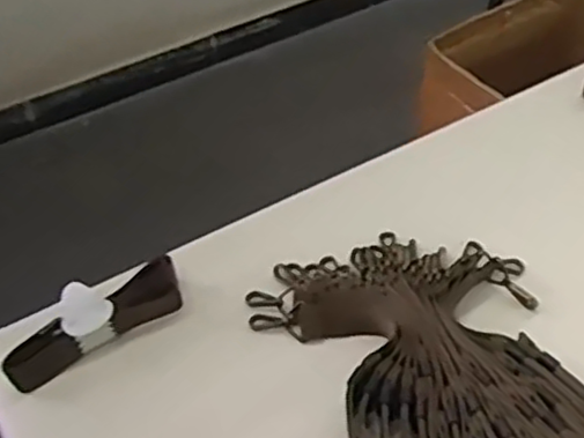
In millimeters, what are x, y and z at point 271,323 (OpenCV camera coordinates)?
(-22, 108, 812)

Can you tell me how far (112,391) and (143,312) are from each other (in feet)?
0.290

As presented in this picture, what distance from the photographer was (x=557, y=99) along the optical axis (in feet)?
3.420

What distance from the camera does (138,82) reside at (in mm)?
2472

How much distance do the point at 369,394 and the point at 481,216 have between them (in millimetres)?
278

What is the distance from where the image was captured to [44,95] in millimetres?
2256

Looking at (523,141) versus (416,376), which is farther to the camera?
(523,141)

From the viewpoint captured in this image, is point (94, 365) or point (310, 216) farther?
point (310, 216)

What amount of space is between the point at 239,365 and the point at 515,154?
43.7 centimetres

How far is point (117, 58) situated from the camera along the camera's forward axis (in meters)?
2.316

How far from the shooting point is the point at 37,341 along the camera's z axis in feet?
2.505

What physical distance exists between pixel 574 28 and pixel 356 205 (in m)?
0.859

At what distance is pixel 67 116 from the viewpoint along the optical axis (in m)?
2.458

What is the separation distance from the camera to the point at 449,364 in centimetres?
72.5

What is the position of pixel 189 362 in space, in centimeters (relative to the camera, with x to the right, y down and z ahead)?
(-10.2, 14.3, 78.1)

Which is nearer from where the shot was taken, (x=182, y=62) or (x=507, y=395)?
(x=507, y=395)

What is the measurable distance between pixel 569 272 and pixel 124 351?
48.4 centimetres

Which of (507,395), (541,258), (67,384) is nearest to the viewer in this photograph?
(507,395)

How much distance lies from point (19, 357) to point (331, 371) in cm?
30.1

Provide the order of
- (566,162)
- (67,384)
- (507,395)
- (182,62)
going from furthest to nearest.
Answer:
(182,62) > (566,162) > (67,384) > (507,395)

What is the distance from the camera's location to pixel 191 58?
2529 mm

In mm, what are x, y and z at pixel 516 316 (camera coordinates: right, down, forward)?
(233, 101, 807)

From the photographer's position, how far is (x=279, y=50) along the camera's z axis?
2.579 m
